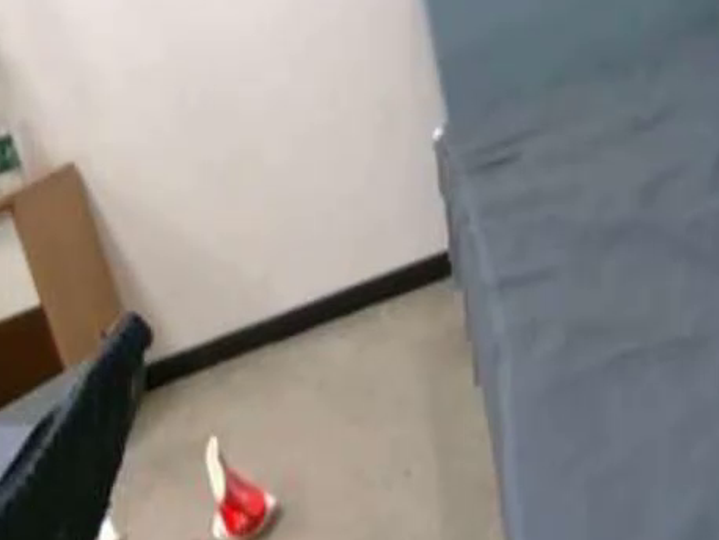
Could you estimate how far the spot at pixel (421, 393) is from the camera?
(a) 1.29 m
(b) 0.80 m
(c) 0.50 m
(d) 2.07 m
a
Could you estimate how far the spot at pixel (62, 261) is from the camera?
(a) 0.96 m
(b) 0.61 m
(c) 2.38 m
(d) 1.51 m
d
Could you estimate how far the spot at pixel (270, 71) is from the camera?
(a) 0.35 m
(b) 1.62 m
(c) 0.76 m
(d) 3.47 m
b
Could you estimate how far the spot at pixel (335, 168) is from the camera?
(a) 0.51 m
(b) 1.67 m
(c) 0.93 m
b
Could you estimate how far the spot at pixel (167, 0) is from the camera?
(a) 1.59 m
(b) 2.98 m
a
